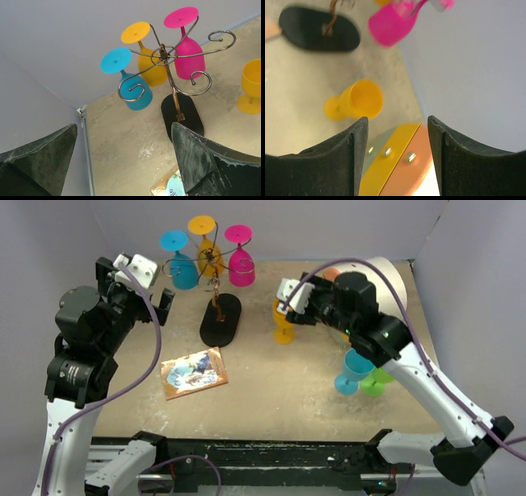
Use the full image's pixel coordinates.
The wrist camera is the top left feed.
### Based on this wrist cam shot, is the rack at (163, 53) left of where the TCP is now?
Nope

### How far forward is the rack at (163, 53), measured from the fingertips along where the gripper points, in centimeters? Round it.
~20 centimeters

